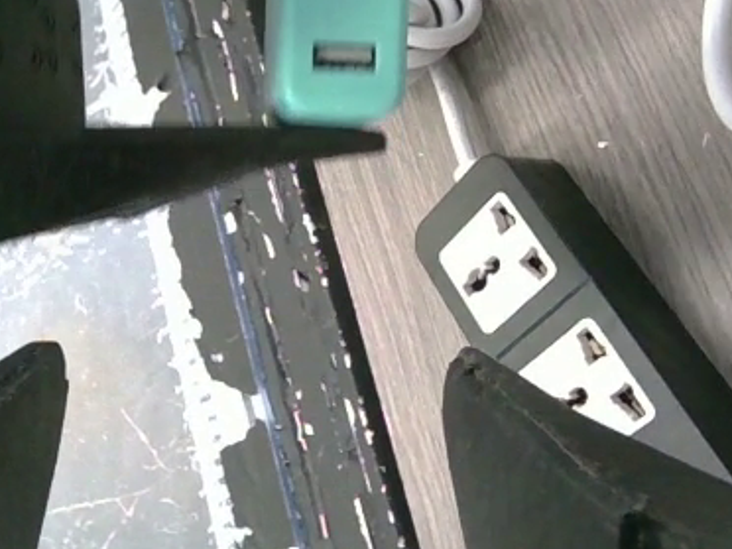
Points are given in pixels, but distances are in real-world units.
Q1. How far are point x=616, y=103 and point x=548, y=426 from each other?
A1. approx. 19.7 cm

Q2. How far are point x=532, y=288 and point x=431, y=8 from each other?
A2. approx. 12.2 cm

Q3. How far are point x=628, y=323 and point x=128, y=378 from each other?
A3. approx. 33.1 cm

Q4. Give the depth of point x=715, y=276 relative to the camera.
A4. approx. 26.0 cm

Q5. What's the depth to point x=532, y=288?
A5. approx. 26.8 cm

